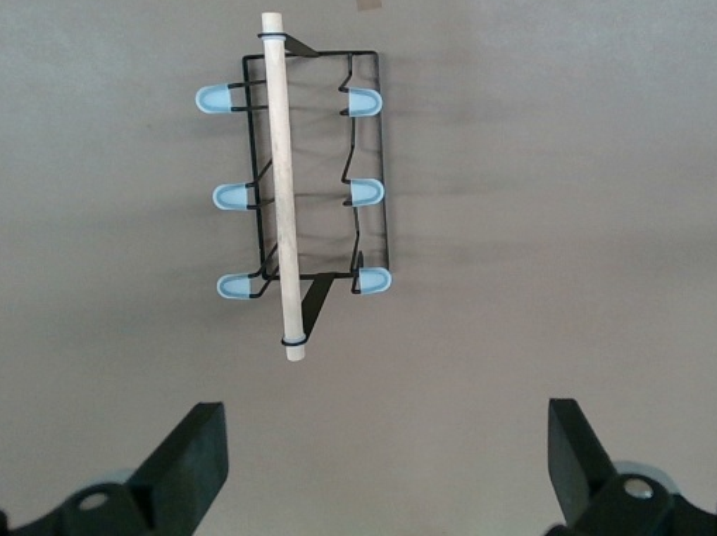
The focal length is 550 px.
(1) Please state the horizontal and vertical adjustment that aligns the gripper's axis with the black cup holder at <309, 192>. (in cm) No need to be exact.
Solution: The alignment correction needed for the black cup holder at <309, 192> in the gripper frame is 11 centimeters to the left and 4 centimeters up.
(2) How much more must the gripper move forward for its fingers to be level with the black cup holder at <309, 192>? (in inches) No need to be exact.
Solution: 16 inches more.
